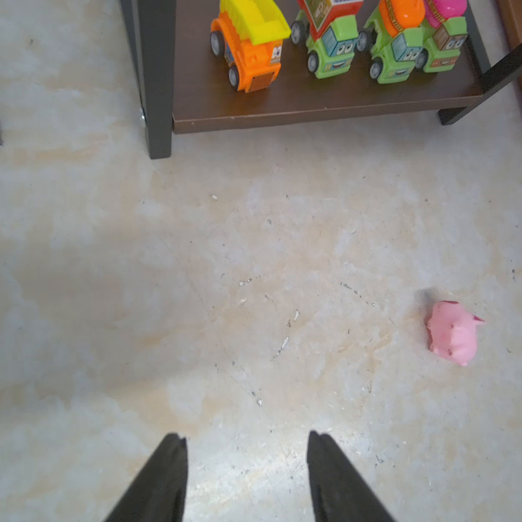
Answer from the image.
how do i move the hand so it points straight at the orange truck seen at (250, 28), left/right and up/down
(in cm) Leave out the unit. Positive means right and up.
[+0.7, +12.6]
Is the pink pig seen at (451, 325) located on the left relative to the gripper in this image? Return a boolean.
False
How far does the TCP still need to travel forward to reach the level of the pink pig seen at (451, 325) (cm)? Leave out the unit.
11.9
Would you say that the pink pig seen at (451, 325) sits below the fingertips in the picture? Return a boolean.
False
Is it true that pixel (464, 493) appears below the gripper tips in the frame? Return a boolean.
True
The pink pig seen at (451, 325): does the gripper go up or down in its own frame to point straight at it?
down
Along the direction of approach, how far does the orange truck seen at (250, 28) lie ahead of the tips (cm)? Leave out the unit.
12.7
